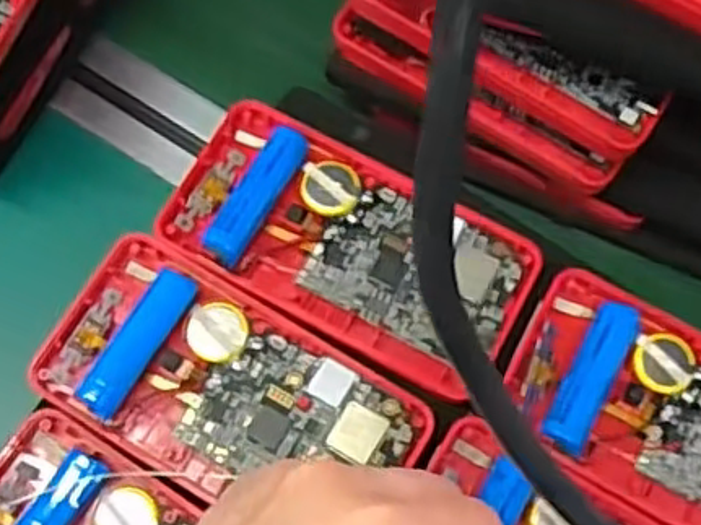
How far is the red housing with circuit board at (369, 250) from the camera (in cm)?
31.5
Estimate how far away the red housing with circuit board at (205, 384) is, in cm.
30.1
